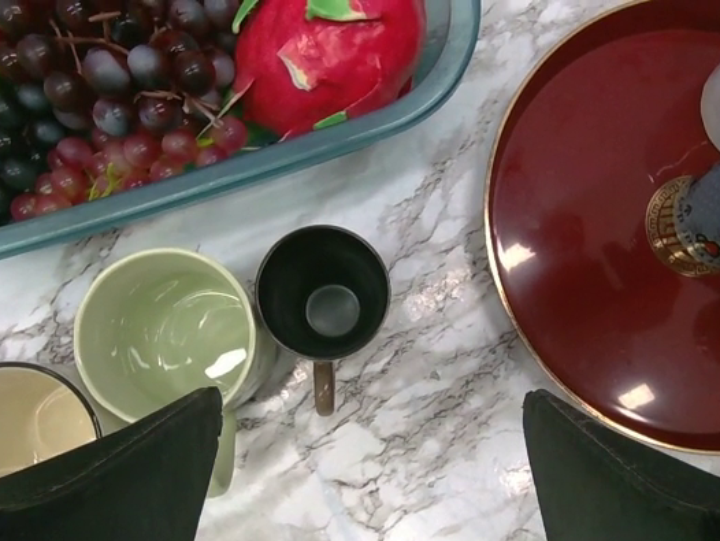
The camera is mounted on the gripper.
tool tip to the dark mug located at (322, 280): 19.6 centimetres.
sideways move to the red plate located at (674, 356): 19.4 centimetres to the right.
